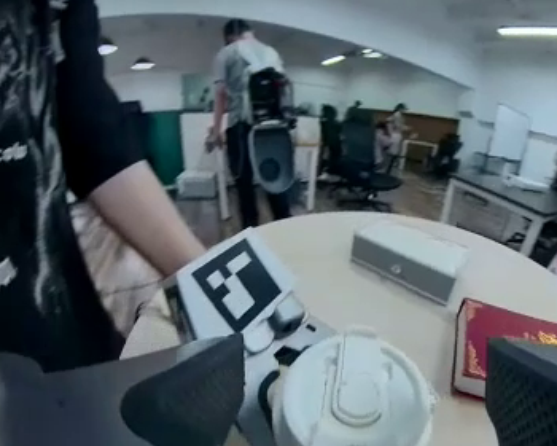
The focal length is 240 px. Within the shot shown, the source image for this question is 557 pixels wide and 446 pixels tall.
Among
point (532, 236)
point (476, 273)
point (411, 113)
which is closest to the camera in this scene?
point (476, 273)

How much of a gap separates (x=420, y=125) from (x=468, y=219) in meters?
3.199

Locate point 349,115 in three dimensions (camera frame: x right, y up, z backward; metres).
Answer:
(0.729, 1.207, -2.456)

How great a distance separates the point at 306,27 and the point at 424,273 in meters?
3.824

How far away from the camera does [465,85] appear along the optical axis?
358.4 centimetres

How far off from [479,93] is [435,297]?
5.707 m

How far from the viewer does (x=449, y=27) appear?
3.022m

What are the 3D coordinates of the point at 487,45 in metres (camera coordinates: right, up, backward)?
(4.000, 3.870, -3.019)

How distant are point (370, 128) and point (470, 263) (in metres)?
2.467

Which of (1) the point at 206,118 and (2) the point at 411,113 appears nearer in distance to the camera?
(1) the point at 206,118

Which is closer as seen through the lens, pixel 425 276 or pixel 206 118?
pixel 425 276

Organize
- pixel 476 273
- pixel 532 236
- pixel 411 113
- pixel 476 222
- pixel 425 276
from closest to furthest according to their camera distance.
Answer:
1. pixel 425 276
2. pixel 476 273
3. pixel 532 236
4. pixel 476 222
5. pixel 411 113

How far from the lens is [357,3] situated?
9.151ft

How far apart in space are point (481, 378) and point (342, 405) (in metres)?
0.262

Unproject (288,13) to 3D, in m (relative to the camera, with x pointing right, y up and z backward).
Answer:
(-0.065, 2.888, -2.800)

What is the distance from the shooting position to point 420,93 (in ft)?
14.724

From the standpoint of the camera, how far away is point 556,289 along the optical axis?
335 millimetres

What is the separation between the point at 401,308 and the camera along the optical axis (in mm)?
394

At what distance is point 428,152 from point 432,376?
5.707 metres

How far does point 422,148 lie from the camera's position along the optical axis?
4.767 m

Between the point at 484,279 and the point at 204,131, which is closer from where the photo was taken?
the point at 484,279

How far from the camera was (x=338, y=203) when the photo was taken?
2.975 metres

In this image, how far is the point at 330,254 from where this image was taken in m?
0.578
